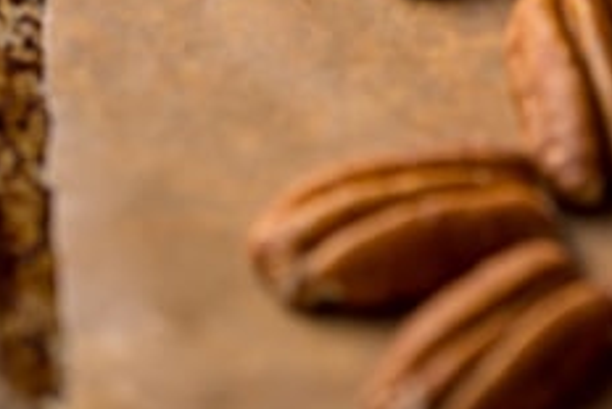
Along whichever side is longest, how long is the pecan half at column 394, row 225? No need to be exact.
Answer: Estimated 3 cm.
